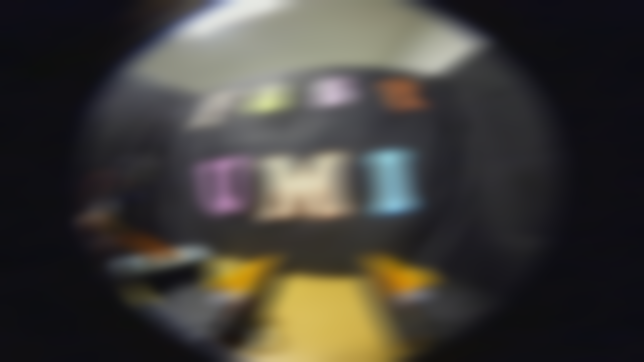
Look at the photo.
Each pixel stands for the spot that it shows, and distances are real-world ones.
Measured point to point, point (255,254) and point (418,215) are 79.4 centimeters apart.
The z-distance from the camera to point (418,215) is 61.3 centimeters.
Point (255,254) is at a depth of 67.2 centimeters.
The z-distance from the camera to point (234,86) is 79.4 centimeters.
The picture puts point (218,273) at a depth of 55.0 centimeters.
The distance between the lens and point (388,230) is 62.3 centimeters.
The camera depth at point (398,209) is 62.4 centimeters.
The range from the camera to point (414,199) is 62.0 centimeters.
